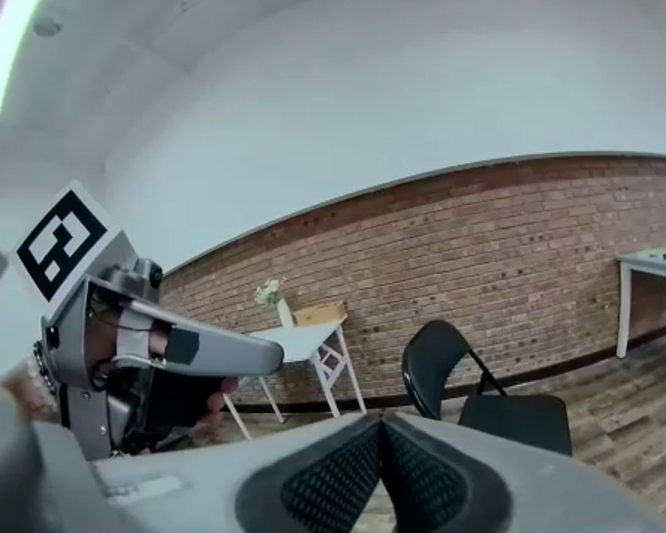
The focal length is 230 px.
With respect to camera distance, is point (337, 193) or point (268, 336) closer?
point (337, 193)

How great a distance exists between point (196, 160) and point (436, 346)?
192.7 centimetres

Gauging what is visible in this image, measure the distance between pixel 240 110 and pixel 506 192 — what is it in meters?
1.75

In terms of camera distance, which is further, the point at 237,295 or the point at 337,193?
the point at 237,295

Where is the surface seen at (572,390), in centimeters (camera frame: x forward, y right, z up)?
(76.0, 141.7, -71.6)

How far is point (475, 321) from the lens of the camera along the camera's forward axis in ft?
3.77

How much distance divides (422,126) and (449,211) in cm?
48.4

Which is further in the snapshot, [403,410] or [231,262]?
[231,262]

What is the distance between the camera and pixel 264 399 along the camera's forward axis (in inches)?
69.30

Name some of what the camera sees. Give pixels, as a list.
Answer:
- chair [491,396]

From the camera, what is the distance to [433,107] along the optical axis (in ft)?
3.35

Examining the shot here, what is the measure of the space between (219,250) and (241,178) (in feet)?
1.93

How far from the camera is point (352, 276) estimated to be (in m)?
1.39

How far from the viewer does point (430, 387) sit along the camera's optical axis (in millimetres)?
518

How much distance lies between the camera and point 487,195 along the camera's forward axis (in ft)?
3.55

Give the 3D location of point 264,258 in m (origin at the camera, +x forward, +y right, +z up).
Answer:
(1.593, -0.475, 0.061)

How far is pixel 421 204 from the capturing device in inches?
47.88

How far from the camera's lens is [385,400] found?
138.3cm
